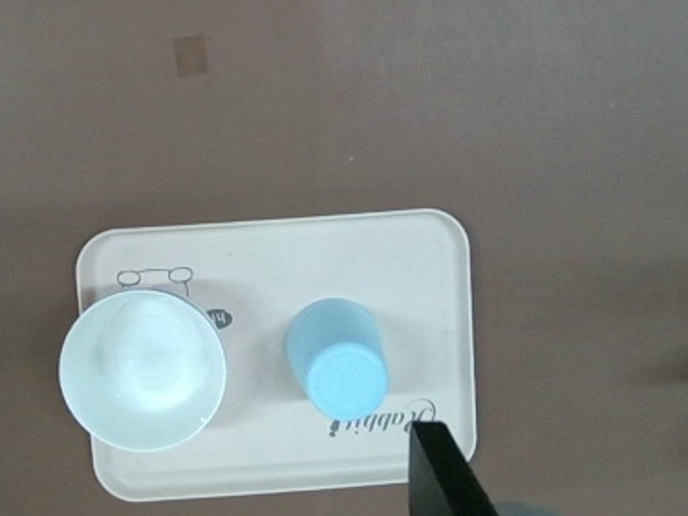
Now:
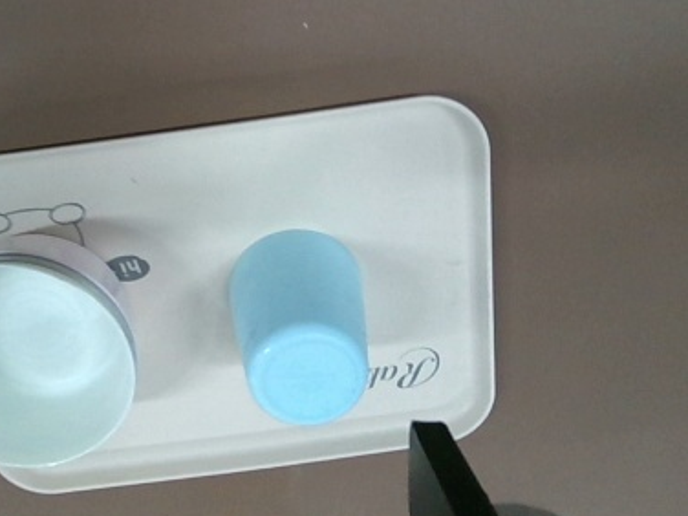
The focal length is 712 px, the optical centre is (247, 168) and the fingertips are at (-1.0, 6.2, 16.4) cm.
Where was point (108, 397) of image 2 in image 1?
[196, 408]
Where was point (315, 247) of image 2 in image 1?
[350, 308]
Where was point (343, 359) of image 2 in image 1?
[371, 369]
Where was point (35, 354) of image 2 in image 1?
[145, 376]
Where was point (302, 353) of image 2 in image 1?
[343, 362]
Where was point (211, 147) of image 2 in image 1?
[283, 234]
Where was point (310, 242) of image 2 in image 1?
[346, 305]
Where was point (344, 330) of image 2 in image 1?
[372, 349]
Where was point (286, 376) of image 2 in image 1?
[331, 378]
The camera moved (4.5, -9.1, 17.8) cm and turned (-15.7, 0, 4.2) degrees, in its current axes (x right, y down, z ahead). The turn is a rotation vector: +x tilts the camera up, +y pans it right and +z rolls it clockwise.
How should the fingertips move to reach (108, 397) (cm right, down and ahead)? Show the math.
In image 1: (196, 408)
Lens distortion: small
Without the rotation = (196, 408) rotated by (15.7, 0, -4.2) degrees = (208, 207)
Disparity in y = 207 - 397 = -190 px
Pixels from centre = 207 - 168 = 39 px
Depth = (focal length * move down - pixels from centre * move ahead) / disparity = (712 * (-9.1) - 39 * 17.8) / (-190) = (-6479.2 - 694.2) / (-190) = -7173.4 / (-190) = 37.8 cm
Right of the camera = (x - centre x) * depth / focal length = (108 - 247) * 37.8 / 712 = -7.4 cm
Down from the camera = (y - centre y) * depth / focal length = (397 - 168) * 37.8 / 712 = 12.2 cm
From the fingertips = (right, down, depth) - fingertips = (-7.4, 12.2, 37.8) - (-1.0, 6.2, 16.4) = (-6.4, 6.0, 21.4) cm
If I closed now, would that point be between the fingertips? no
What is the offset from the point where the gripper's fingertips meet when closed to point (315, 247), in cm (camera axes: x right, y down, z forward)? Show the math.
In image 1: (350, 308)
Lens distortion: small
Without the rotation = (350, 308) rotated by (15.7, 0, -4.2) degrees = (351, 103)
Disparity in y = 103 - 247 = -144 px
Pixels from centre = 103 - 168 = -65 px
Depth = (focal length * move down - pixels from centre * move ahead) / disparity = (712 * (-9.1) - (-65) * 17.8) / (-144) = (-6479.2 - (-1157)) / (-144) = -5322.2 / (-144) = 37.0 cm
Right of the camera = (x - centre x) * depth / focal length = (315 - 247) * 37.0 / 712 = 3.5 cm
Down from the camera = (y - centre y) * depth / focal length = (247 - 168) * 37.0 / 712 = 4.1 cm
From the fingertips = (right, down, depth) - fingertips = (3.5, 4.1, 37.0) - (-1.0, 6.2, 16.4) = (4.5, -2.1, 20.6) cm
If I closed now, would that point be between the fingertips? no
